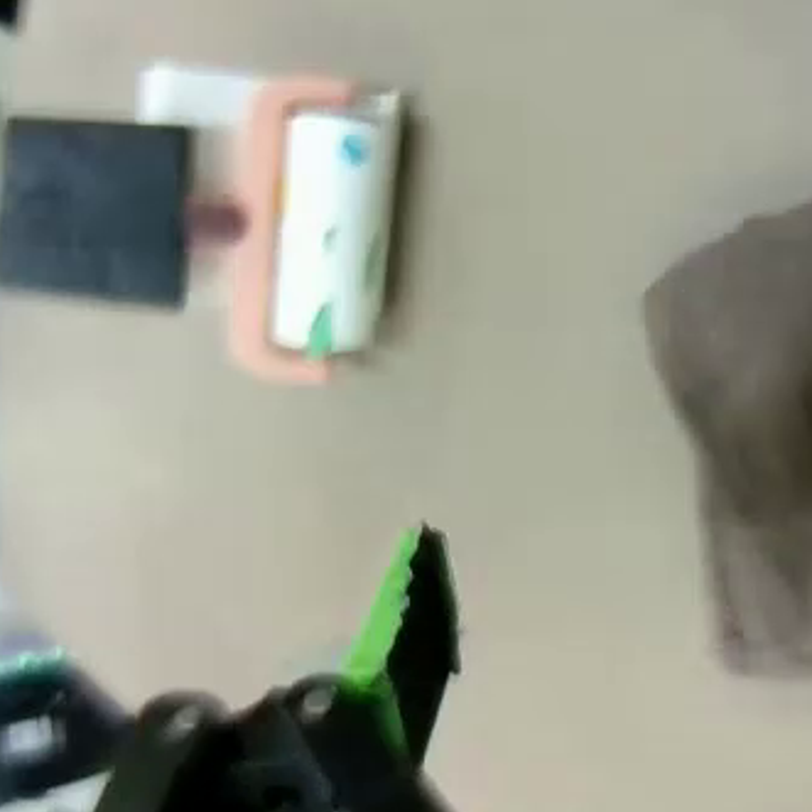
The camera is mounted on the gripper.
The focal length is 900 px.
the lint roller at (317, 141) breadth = 6 cm.
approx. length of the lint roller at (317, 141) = 13 cm.
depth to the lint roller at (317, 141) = 36 cm.
